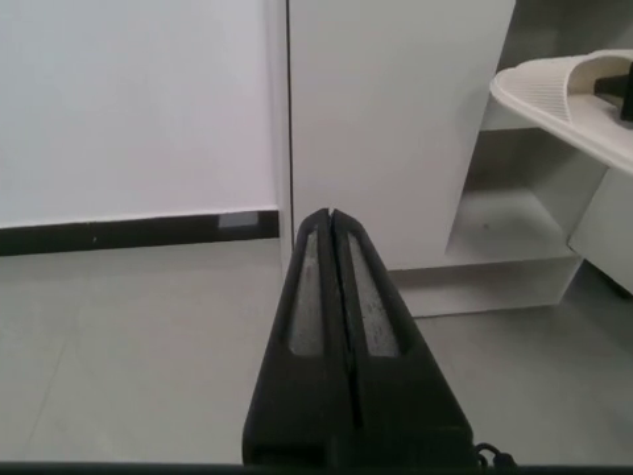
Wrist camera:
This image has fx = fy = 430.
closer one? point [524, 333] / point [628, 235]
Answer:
Point [628, 235]
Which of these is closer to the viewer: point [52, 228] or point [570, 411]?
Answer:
Point [570, 411]
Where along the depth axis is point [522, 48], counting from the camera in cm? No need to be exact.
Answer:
70 cm
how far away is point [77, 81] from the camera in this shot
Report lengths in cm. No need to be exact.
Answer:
63 cm
